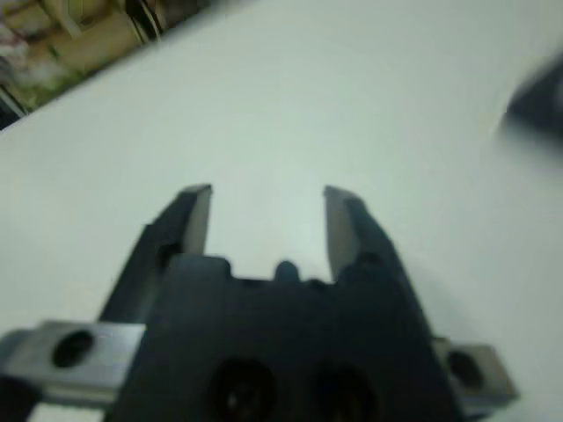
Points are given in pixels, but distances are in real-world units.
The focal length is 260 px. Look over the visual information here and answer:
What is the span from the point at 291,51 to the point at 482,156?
23.2 centimetres

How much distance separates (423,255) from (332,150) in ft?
0.316

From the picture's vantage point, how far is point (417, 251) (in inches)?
5.33

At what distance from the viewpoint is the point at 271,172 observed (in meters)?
0.198

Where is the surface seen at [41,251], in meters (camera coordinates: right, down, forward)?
(-0.188, 0.033, 0.215)

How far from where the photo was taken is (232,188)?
0.200 meters

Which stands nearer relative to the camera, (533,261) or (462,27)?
(533,261)

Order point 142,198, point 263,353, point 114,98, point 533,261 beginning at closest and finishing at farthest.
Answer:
1. point 263,353
2. point 533,261
3. point 142,198
4. point 114,98

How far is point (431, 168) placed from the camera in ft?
0.531

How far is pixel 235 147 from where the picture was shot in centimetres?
23.0

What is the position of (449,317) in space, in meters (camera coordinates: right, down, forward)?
(0.081, 0.047, 0.115)

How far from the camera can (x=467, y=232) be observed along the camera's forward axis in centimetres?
13.5

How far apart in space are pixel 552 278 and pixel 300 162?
5.88 inches

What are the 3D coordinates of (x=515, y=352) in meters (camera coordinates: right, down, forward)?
(0.101, 0.057, 0.101)

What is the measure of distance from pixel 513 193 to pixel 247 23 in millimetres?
408

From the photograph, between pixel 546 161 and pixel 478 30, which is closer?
pixel 546 161

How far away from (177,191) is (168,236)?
0.145 metres

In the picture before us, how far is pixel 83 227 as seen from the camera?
0.726 feet

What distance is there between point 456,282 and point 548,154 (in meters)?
0.103

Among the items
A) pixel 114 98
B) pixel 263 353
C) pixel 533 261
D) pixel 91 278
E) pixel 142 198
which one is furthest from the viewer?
pixel 114 98

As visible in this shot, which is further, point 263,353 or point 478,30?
point 478,30

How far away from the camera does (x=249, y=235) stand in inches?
6.69

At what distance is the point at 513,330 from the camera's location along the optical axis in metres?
0.106
